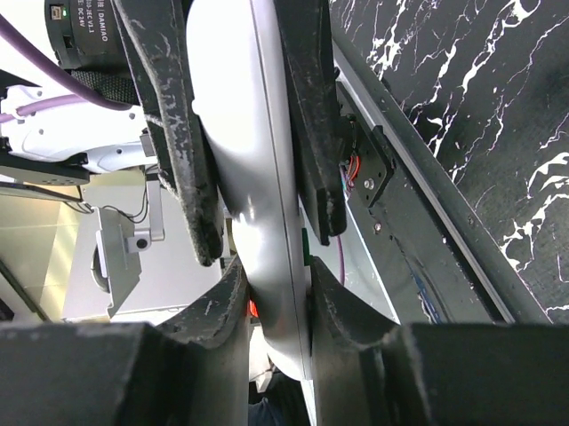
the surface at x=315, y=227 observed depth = 7.5 cm
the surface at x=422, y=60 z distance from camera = 34.7 cm
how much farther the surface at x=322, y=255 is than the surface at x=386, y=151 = 20.8 cm
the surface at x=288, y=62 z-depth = 8.1 cm
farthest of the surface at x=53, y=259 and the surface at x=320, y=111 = the surface at x=53, y=259
